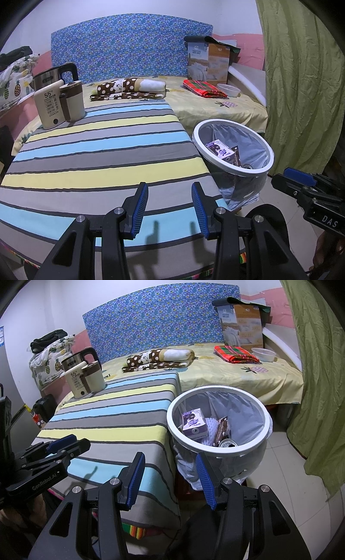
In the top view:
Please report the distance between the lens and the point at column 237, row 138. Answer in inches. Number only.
16.8
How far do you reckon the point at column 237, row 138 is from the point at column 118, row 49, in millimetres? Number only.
1438
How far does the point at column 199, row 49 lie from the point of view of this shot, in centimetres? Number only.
102.2
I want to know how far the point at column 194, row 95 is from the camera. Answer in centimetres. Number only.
89.1
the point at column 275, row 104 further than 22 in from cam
Yes
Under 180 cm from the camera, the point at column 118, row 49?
Yes
